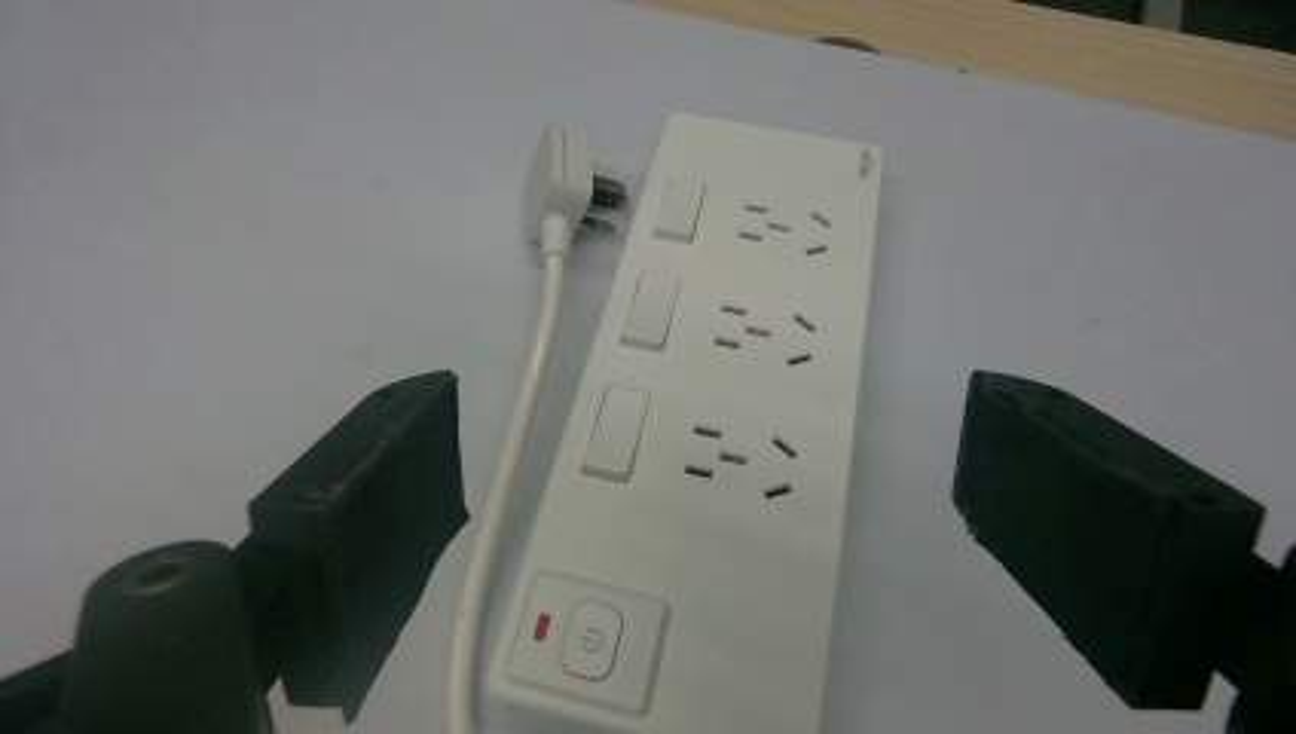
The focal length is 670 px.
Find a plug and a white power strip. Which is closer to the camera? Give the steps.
Plug: pixel (563, 188), depth ≈ 23.4 cm
White power strip: pixel (667, 631), depth ≈ 17.5 cm
Compare the depths: 17.5 < 23.4
Closer: white power strip
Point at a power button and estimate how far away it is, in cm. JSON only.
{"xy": [597, 619], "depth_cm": 17.4}
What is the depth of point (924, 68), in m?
0.31
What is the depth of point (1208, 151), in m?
0.28
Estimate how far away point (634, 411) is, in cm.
20.3
